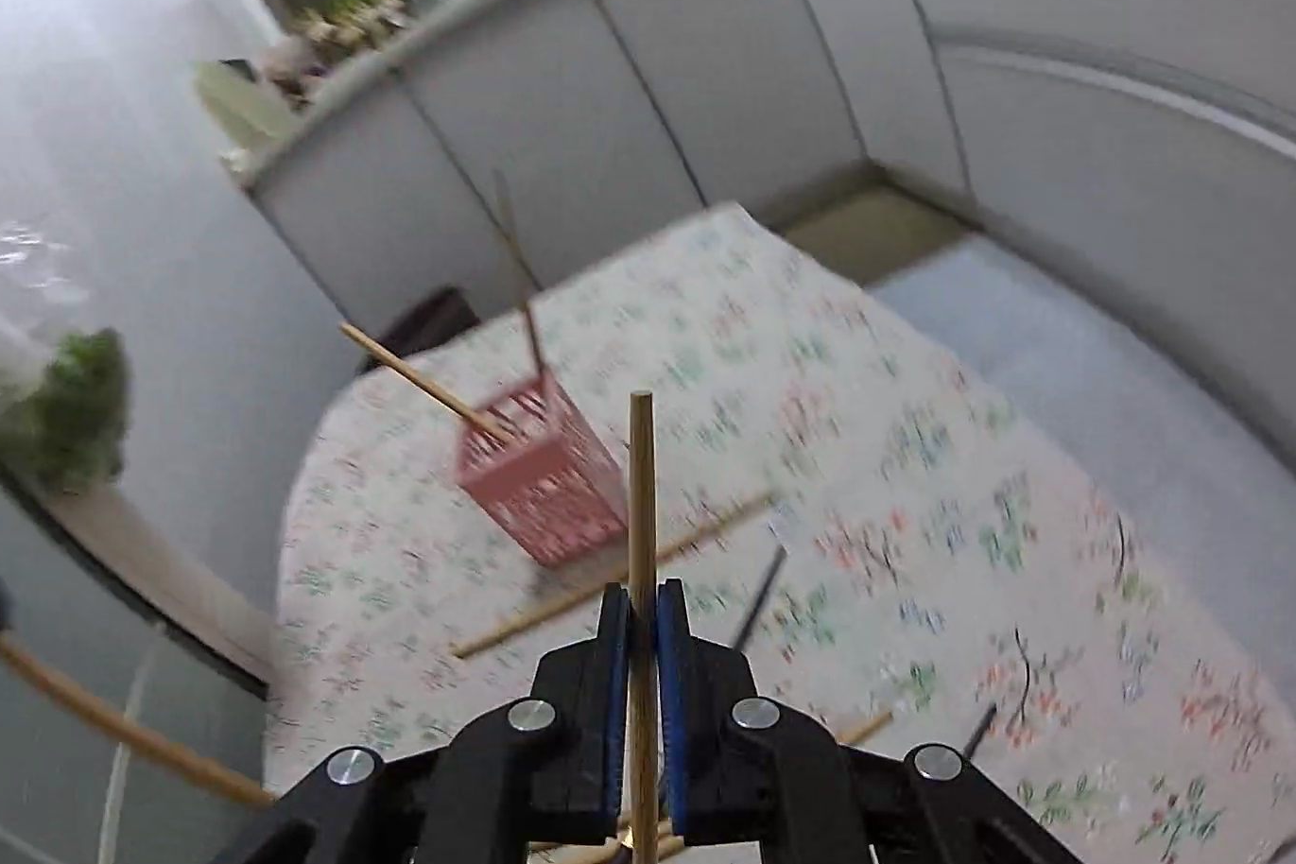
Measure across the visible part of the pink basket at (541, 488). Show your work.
Actual size ≈ 11.6 cm
Edge pixels: (487, 404), (592, 549)
Apparent size = √((592 - 487)² + (549 - 404)²) = 179 px
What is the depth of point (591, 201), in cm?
108.4
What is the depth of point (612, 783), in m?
0.066
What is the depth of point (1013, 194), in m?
0.700
